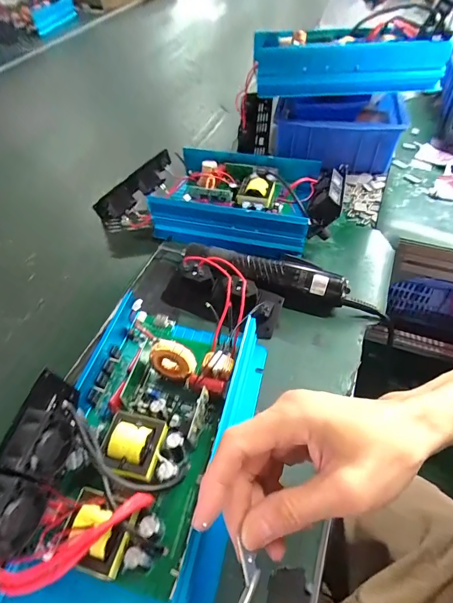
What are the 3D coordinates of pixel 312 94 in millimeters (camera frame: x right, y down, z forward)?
(123, -297, 498)

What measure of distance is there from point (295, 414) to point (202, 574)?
170 mm

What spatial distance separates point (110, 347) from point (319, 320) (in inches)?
9.16

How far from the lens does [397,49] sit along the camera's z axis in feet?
1.42

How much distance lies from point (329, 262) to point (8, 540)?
415 millimetres

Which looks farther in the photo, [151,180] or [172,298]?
[151,180]

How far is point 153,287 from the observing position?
441 millimetres

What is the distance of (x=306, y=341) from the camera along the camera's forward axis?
385 mm

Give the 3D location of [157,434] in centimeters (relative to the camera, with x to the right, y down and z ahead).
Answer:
(-5.6, 10.9, 28.3)

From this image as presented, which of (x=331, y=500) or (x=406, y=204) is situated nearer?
(x=331, y=500)

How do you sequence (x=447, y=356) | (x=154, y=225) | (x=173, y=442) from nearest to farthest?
1. (x=173, y=442)
2. (x=154, y=225)
3. (x=447, y=356)

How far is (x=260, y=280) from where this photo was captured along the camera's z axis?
41.1 centimetres

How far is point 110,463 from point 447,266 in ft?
1.59

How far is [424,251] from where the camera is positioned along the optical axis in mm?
475

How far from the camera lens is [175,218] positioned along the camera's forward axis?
1.560ft

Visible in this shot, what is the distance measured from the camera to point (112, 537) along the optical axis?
236 millimetres

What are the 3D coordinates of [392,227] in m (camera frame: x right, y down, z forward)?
(0.236, -0.105, 0.492)

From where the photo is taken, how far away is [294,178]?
53.1 centimetres

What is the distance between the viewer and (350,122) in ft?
1.71

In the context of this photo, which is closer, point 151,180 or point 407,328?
point 151,180

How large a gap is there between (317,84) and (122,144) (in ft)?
1.78

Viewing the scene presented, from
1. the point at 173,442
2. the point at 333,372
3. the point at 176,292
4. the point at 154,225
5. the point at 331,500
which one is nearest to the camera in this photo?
the point at 331,500

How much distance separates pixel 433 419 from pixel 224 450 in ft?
0.44
